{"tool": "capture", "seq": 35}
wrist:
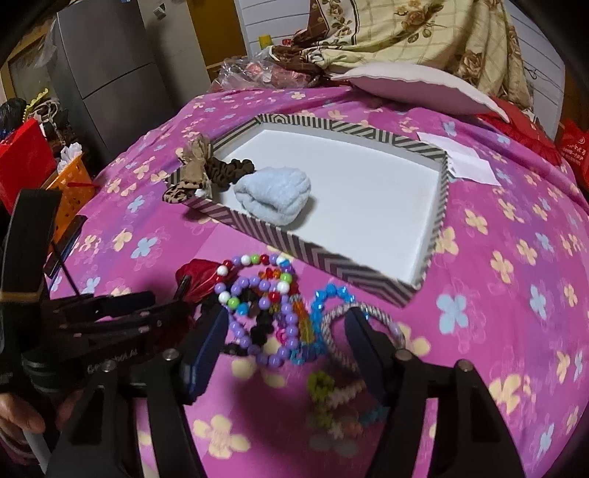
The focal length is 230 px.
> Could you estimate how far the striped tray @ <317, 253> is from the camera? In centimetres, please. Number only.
17.5
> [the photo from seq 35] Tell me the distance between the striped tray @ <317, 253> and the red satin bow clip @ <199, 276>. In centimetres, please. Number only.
10.5
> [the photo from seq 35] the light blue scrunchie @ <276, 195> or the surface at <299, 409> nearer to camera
surface at <299, 409>
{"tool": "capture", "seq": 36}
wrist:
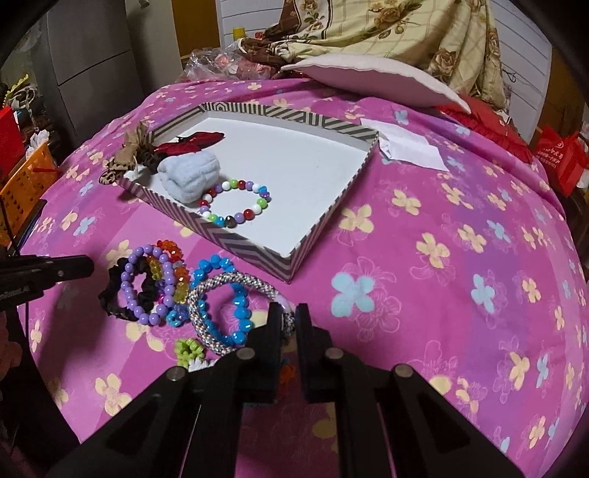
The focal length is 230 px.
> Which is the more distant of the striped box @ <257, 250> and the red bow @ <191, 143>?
red bow
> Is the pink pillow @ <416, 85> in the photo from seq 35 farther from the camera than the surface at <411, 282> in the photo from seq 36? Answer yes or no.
Yes
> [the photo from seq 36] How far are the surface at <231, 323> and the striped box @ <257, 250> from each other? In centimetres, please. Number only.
5.5
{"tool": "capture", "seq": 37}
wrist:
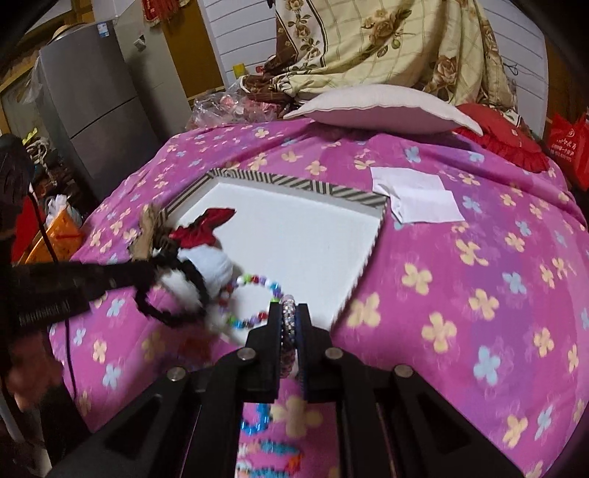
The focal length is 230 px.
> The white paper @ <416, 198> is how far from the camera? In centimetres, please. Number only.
27.7
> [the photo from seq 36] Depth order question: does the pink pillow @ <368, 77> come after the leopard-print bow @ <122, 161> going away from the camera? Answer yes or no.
Yes
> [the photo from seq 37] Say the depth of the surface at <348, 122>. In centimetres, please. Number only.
41.8
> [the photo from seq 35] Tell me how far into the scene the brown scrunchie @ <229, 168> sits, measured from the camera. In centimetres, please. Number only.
28.0
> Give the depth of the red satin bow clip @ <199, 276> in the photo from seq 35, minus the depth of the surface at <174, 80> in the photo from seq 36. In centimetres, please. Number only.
-93.6
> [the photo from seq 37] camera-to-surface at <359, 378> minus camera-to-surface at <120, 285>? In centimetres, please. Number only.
-6.1
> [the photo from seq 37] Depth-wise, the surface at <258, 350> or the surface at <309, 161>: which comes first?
surface at <258, 350>
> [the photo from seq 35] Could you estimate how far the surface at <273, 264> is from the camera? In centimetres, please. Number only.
20.4
